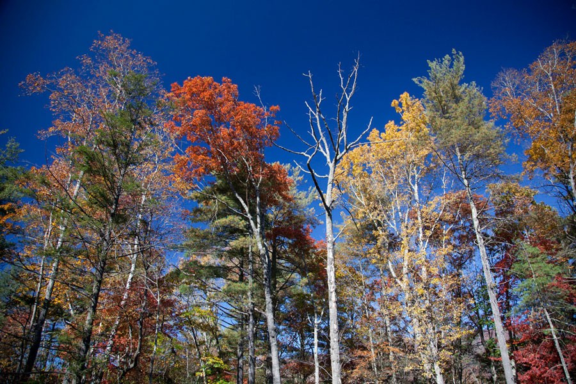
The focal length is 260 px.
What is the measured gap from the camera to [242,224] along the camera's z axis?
36.7 feet

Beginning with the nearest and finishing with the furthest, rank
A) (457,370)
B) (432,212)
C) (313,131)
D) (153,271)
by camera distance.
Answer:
(313,131) → (153,271) → (432,212) → (457,370)

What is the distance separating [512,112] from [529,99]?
2.34 ft

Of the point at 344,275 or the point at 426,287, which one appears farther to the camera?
the point at 344,275

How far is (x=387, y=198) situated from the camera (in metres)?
13.0

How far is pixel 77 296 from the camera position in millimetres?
10930

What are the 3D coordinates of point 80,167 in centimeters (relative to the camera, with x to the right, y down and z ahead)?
(-458, -54, 568)

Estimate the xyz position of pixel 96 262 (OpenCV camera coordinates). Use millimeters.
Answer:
(-4385, 1618, 5891)

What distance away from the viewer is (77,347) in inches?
210

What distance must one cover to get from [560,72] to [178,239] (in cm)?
1633

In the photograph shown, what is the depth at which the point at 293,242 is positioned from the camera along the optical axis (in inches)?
547

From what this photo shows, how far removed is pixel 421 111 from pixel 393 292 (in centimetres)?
891

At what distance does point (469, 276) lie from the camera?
13062 millimetres

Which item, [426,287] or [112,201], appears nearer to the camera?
[112,201]

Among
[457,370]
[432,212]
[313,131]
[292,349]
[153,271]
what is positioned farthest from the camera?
[292,349]

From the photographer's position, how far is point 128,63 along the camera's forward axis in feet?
26.1

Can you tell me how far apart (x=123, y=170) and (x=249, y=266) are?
7309 mm

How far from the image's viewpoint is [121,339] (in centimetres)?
1035

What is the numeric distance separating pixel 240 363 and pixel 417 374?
28.5 ft

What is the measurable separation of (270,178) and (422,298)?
25.7 ft

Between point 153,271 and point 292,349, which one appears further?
point 292,349

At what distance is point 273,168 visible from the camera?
1255 centimetres

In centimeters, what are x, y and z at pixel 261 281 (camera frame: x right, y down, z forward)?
(-130, 437, 1261)
